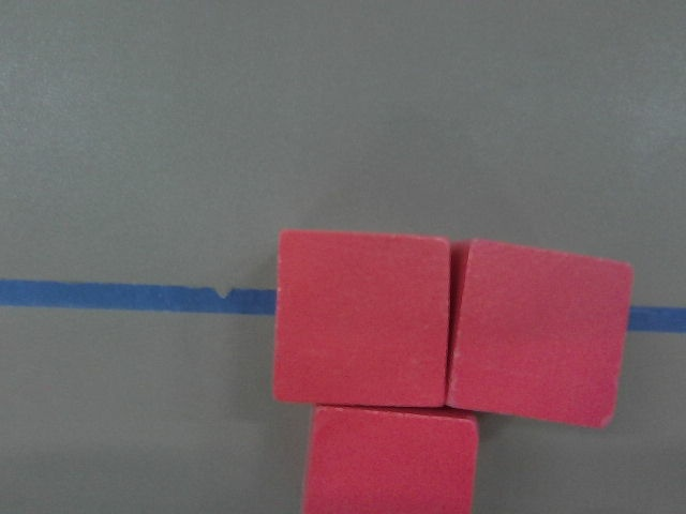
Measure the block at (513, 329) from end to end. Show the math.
True size: about 5.2 cm
Edges: (451, 321), (622, 345)
Size in pixels = sqrt((622 - 451)^2 + (345 - 321)^2) = 173 px
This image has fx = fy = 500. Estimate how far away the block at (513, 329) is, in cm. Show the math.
Distance from the camera = focal length * true size / size in pixels = 500 * 5.2 / 173 = 15.0 cm
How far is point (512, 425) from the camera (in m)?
0.197
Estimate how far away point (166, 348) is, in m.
0.192
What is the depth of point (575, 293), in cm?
14.9
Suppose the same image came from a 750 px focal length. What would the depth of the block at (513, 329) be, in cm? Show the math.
Distance from the camera = focal length * true size / size in pixels = 750 * 5.2 / 173 = 22.5 cm
